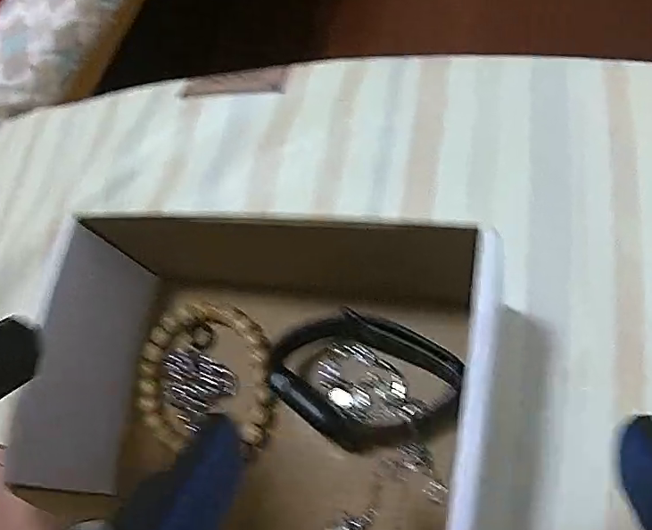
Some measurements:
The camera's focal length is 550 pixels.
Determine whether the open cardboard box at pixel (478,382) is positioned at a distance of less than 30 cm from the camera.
yes

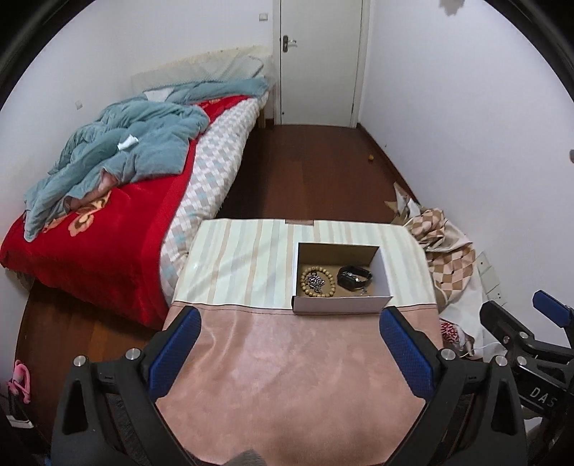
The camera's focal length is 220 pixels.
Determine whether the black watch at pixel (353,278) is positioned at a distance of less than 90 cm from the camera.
yes

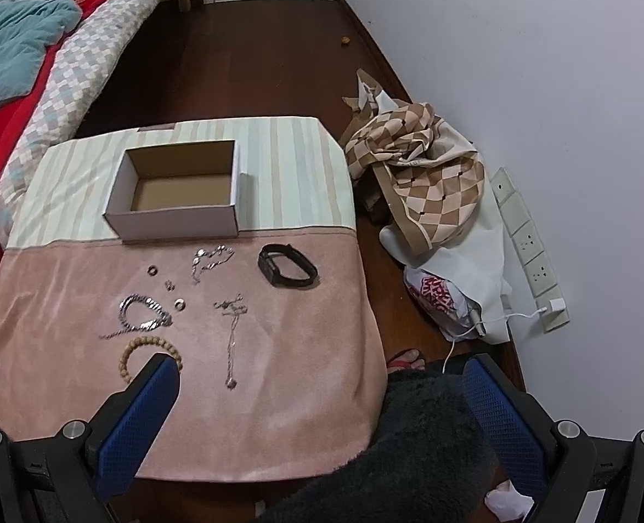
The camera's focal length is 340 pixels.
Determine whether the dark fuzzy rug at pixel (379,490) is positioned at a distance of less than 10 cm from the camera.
no

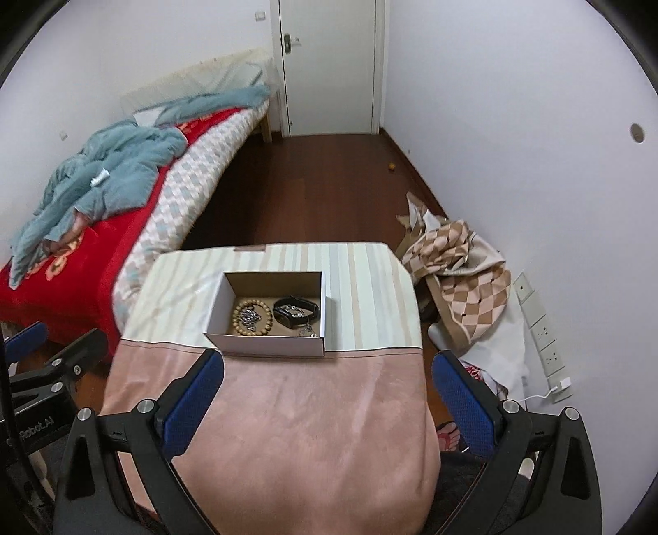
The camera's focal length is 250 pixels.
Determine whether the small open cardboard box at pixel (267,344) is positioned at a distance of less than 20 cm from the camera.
no

